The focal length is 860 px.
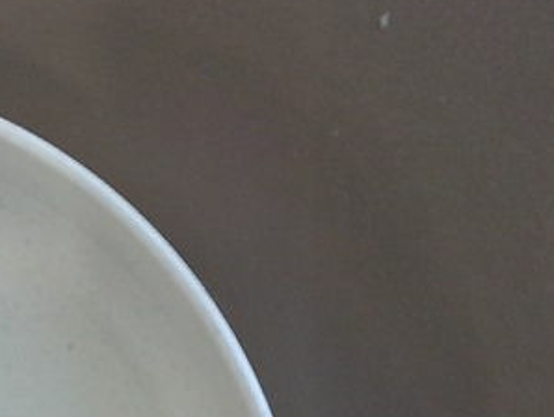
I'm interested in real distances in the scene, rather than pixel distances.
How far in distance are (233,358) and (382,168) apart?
0.043m

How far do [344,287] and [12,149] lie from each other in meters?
0.067

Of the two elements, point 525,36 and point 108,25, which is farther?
point 108,25

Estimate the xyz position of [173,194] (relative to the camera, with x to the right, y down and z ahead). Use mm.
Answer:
(-20, -3, 166)

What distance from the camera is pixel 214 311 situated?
15.7 cm

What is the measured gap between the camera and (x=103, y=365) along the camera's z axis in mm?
165

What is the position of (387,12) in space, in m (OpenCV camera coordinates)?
(0.020, -0.035, 0.153)

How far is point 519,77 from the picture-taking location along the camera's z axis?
148 millimetres

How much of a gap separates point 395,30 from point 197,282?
2.27 inches

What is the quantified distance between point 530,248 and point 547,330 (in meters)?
0.014

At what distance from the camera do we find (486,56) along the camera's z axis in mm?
149

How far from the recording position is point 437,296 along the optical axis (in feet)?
0.503

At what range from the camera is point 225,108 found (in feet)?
0.531

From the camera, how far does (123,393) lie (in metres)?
0.165

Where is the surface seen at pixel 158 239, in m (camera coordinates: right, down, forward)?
(-0.022, 0.006, 0.160)

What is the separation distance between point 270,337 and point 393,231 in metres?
0.030

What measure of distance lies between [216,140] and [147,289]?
31mm

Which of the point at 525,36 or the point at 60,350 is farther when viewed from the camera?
the point at 60,350

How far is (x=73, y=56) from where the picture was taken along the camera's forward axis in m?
0.170

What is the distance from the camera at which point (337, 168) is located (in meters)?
0.157
